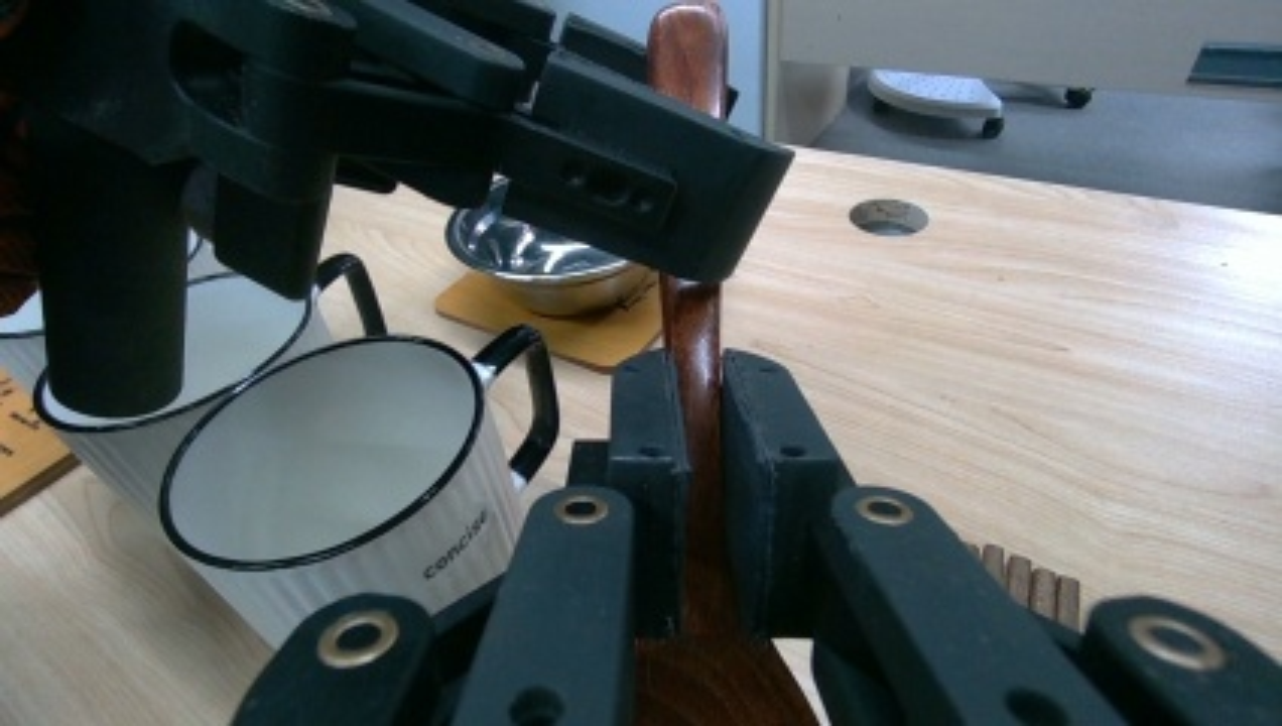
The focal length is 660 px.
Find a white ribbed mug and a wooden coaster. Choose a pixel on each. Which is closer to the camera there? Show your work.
White ribbed mug: pixel (340, 491), depth: about 22.0 cm
Wooden coaster: pixel (600, 340), depth: about 35.3 cm
Comparison: 22.0 < 35.3
Closer: white ribbed mug
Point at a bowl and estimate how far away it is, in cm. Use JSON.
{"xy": [563, 279], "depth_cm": 32.2}
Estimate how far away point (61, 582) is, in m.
0.276
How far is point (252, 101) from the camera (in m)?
0.070
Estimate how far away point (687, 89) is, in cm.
11.7
